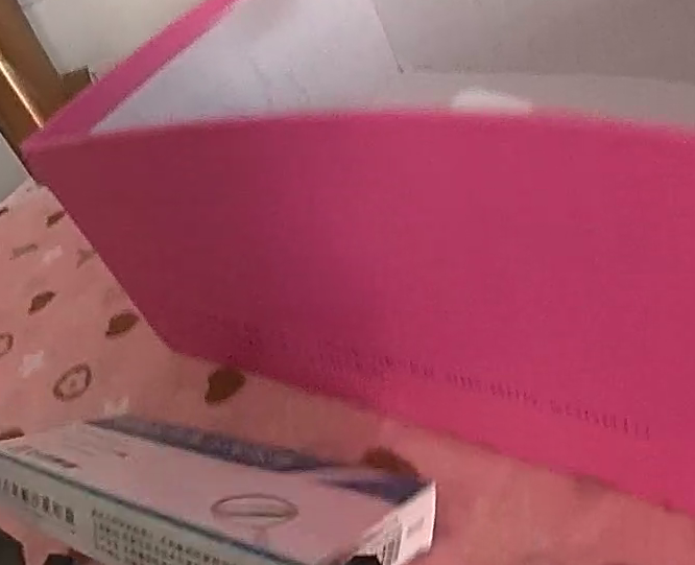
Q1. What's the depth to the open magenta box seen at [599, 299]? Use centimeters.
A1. 12.0

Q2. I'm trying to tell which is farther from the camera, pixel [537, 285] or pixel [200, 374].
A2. pixel [200, 374]

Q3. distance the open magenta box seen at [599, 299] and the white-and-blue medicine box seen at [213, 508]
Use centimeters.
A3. 9.0

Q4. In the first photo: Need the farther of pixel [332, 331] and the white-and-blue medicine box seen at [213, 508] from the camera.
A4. pixel [332, 331]

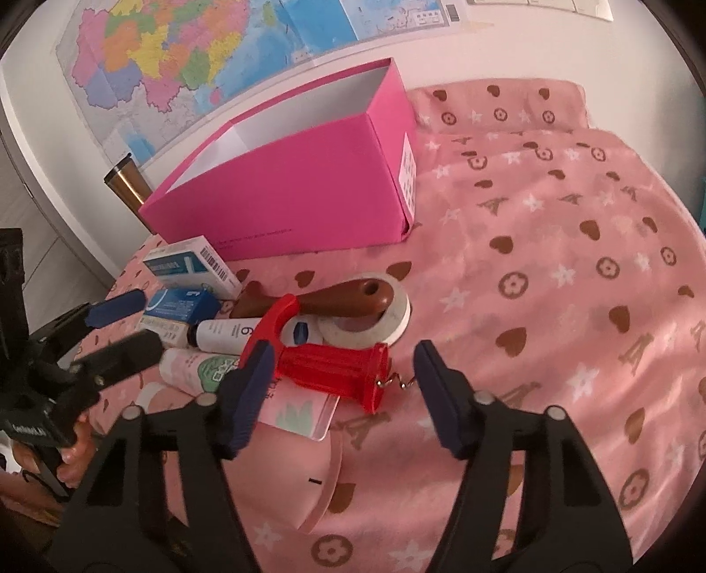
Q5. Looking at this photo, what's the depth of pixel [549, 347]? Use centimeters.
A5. 10.8

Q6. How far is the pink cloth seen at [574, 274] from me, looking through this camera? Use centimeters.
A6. 12.5

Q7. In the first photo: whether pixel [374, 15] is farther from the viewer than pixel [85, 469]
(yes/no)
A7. Yes.

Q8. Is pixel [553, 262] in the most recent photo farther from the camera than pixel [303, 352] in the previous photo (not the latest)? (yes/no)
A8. No.

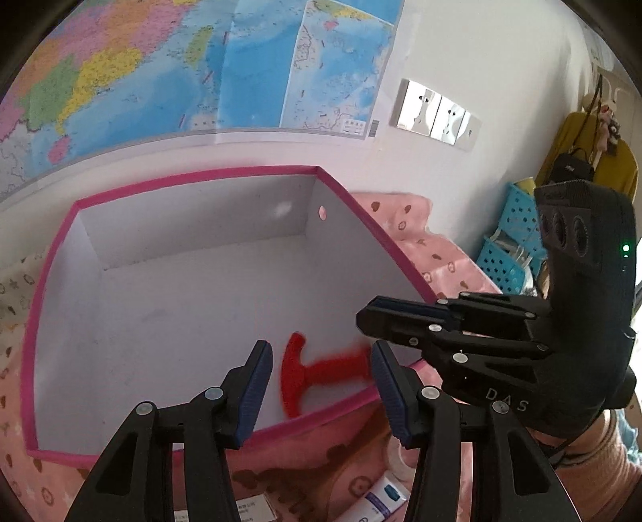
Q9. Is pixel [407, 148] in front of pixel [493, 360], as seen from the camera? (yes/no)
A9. No.

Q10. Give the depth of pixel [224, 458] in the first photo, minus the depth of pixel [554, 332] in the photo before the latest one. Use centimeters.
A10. 4.9

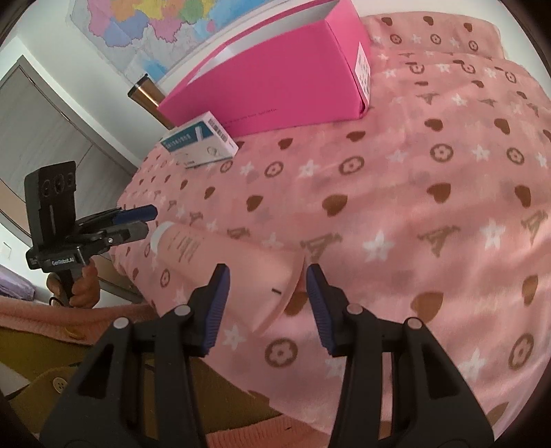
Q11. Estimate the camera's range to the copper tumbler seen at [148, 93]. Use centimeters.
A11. 46.0

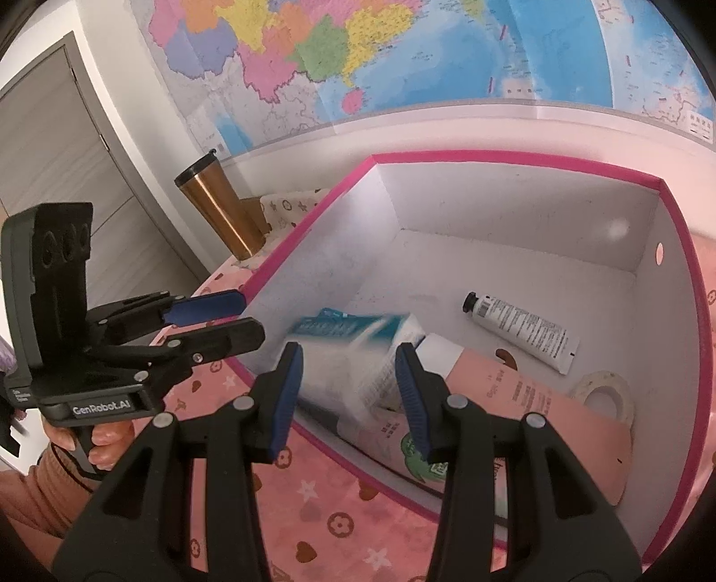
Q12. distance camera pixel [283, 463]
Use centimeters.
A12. 19.1

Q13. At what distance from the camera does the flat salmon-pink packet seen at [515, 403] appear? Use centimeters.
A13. 10.9

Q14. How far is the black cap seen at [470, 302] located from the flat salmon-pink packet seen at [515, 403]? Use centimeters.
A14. 10.9

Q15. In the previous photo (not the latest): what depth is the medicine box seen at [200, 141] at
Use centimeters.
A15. 25.3

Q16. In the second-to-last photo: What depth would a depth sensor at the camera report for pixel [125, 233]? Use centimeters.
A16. 16.5

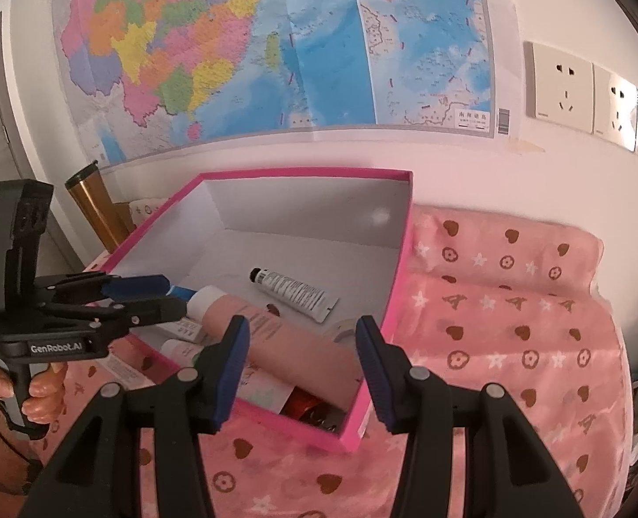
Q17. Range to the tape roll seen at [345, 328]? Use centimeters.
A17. 24.2

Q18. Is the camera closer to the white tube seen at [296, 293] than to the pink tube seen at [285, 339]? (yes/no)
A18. No.

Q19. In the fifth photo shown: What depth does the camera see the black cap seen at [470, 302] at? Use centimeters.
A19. 20.8

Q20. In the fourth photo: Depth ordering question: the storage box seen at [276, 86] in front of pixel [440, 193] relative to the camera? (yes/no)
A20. No.

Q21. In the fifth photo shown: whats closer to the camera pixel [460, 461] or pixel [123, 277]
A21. pixel [460, 461]

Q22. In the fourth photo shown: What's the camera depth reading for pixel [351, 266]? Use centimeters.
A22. 11.6

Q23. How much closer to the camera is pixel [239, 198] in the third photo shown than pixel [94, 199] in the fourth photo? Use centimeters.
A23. 83.2

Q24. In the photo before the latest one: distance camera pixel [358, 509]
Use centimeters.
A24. 14.6

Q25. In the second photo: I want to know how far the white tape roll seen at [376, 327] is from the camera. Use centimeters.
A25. 15.4

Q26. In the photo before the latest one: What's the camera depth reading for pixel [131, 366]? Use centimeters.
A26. 9.5

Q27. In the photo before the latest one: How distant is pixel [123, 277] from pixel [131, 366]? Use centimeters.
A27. 134.2

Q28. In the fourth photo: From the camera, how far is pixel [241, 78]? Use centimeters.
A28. 18.3

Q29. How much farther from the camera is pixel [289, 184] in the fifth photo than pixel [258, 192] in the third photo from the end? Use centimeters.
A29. 26.5

